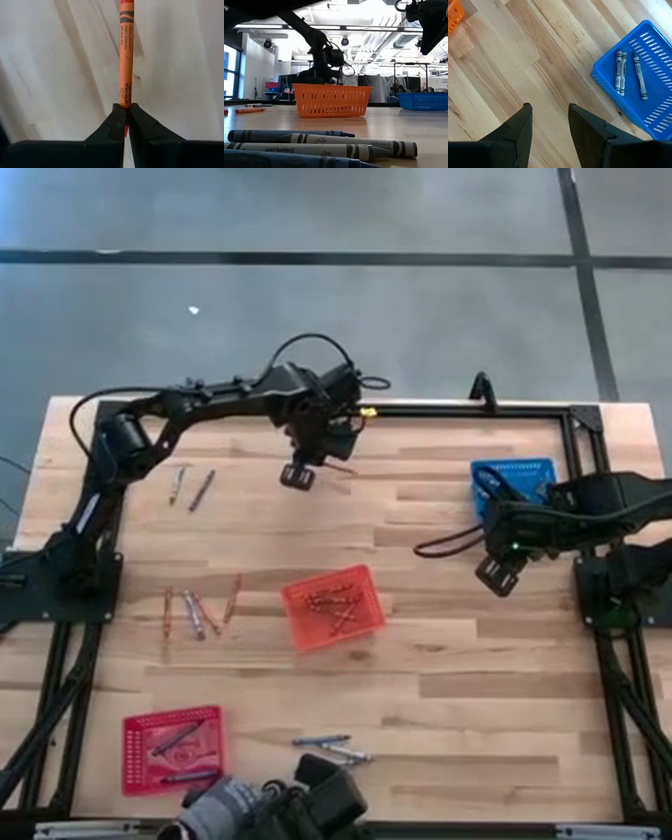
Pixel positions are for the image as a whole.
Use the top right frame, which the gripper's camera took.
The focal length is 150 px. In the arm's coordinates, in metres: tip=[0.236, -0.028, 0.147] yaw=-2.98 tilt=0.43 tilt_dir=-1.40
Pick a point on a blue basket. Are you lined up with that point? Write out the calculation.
Blue basket: at (648, 74)
Where the gripper would land: (545, 100)
Gap right in the picture ≈ 0.187 m
Gap up in the picture ≈ 0.047 m
Picture right, in the arm's axes = (cos(yaw), sin(yaw)) = (cos(-2.98), sin(-2.98)) = (-0.987, -0.161)
Picture up, in the arm's axes = (-sin(yaw), cos(yaw)) = (0.161, -0.987)
Move = gap right * picture right + gap up * picture up = 0.187 * (-0.987, -0.161) + 0.047 * (0.161, -0.987) = (-0.177, -0.076) m
Goal = tip + move = (0.236, -0.028) + (-0.177, -0.076) = (0.059, -0.104) m
Length of the move = sqrt((-0.177)^2 + (-0.076)^2) = 0.193 m
Lined up (within 0.02 m)? 0.193 >= 0.02, so no
